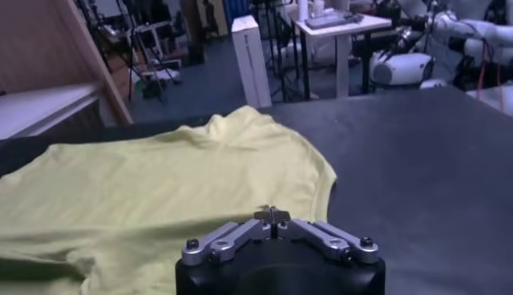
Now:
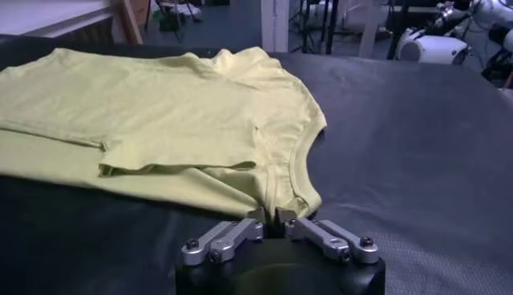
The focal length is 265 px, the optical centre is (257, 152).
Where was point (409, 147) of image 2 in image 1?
[426, 183]
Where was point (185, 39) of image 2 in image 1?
[169, 103]
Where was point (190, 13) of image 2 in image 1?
[169, 77]
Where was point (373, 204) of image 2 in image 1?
[412, 259]
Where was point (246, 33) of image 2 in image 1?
[226, 87]
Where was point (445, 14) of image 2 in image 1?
[405, 36]
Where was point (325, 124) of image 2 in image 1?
[334, 176]
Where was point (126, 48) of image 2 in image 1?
[118, 131]
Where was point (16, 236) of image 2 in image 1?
out of view
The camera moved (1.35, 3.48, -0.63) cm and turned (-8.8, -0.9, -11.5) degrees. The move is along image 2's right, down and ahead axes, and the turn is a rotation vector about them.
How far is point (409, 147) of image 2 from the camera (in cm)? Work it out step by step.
Match in image 1: (426, 183)
Lens distortion: small
With the camera's turn undone = (426, 183) rotated by (8.8, 0.9, 11.5) degrees = (424, 176)
Parallax in y = 176 − 147 = 29 px
Pixels from centre = 176 − 152 = 24 px
Depth = (focal length × move down − pixels from centre × move ahead) / parallax = (265 × 3.48 − 24 × (-0.63)) / 29 = (922.2 − (-15.12)) / 29 = 937.32 / 29 = 32.3 cm
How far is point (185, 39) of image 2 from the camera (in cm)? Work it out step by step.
Match in image 1: (169, 103)
Lens distortion: small
With the camera's turn undone = (169, 103) rotated by (8.8, 0.9, 11.5) degrees = (186, 43)
Parallax in y = 43 − 39 = 4 px, too small to triangulate
Depth by eye ≈ 316.2 cm
